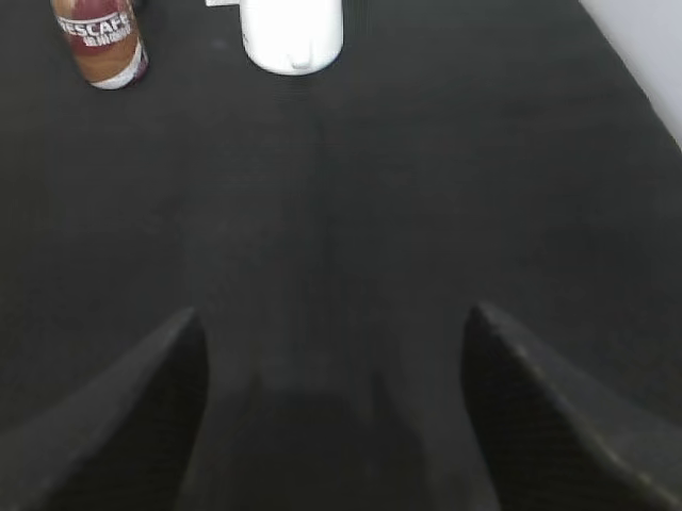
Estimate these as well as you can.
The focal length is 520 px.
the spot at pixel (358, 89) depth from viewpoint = 42.7 cm
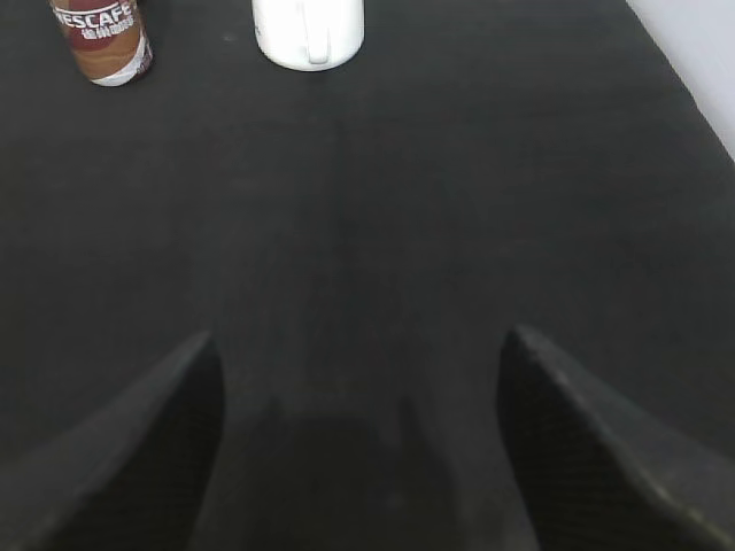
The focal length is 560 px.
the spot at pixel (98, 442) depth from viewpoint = 7.5 cm
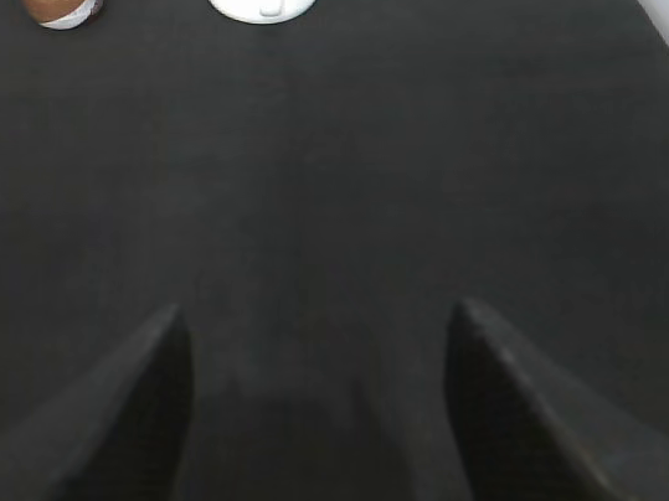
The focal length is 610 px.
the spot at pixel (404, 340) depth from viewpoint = 29.2 cm
